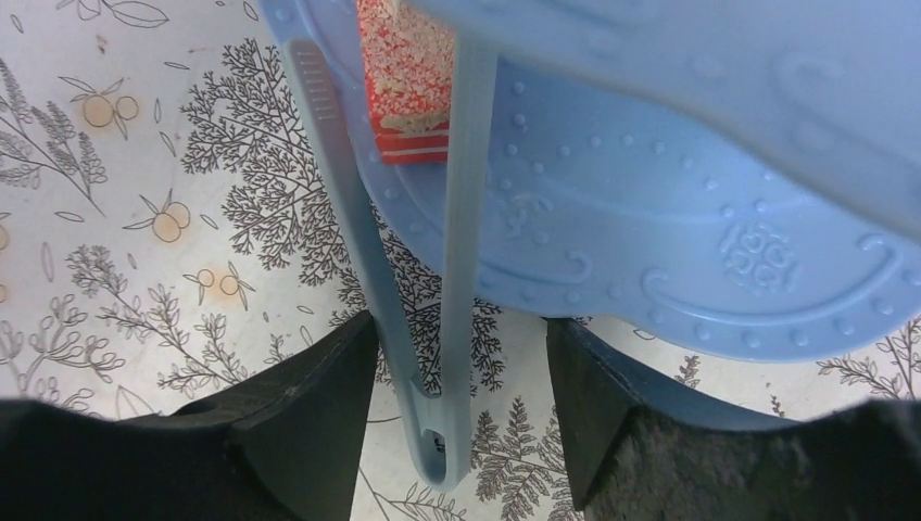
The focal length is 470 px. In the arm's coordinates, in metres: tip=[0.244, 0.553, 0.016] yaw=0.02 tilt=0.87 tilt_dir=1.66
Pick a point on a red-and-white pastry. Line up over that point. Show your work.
Red-and-white pastry: at (407, 87)
Spot straight below the gripper: (462, 323)
Error right in the image ≈ -0.007 m
Error up in the image ≈ 0.057 m
Image right, in the arm's axes = (cos(yaw), sin(yaw)) = (cos(0.02), sin(0.02)) = (1.000, 0.020)
Image up, in the arm's axes = (-sin(yaw), cos(yaw)) = (-0.020, 1.000)
Move = error right × image right + error up × image up = -0.007 × (1.000, 0.020) + 0.057 × (-0.020, 1.000) = (-0.008, 0.057) m
New position = tip + move = (0.244, 0.553) + (-0.008, 0.057) = (0.236, 0.610) m
Distance to move = √((-0.008)² + 0.057²) = 0.058 m
Lined up before the move (within 0.02 m)? 0.058 ≥ 0.02, so no
